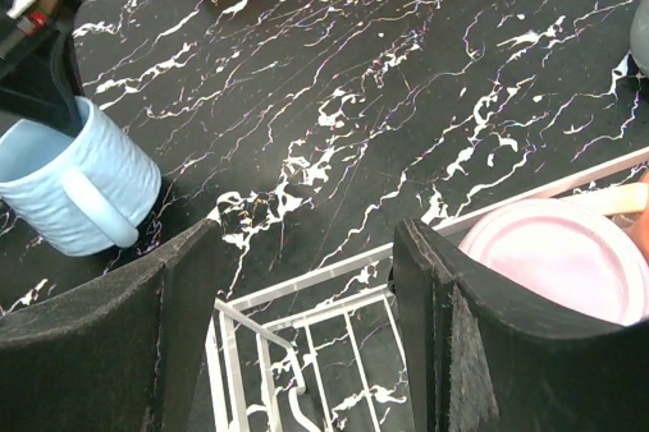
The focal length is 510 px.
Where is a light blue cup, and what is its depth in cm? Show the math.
Pixel: (85, 188)
Opposite edges: (32, 227), (123, 133)
Size in pixels = sqrt((123 - 32)^2 + (227 - 133)^2) = 131 px
Actual size ≈ 9.3 cm
Depth = focal length * actual size / size in pixels = 510 * 9.3 / 131 = 36.2 cm
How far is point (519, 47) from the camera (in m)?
0.432
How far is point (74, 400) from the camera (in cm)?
6.1
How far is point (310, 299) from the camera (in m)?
0.368
